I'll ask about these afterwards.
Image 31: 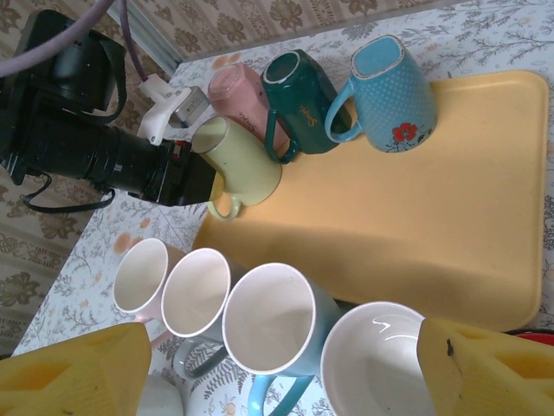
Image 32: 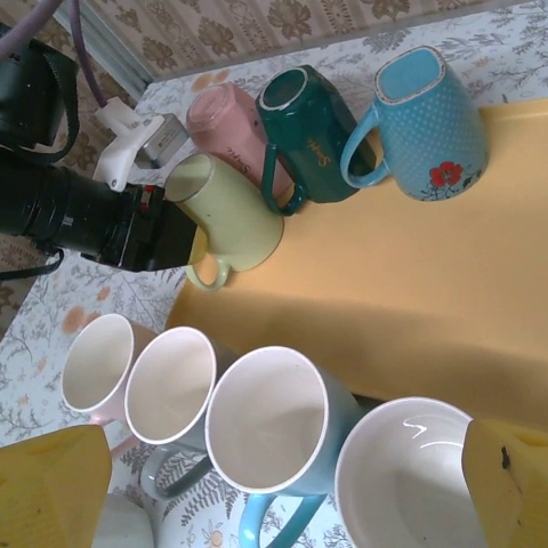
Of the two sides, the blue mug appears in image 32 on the right.
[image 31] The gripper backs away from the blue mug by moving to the left.
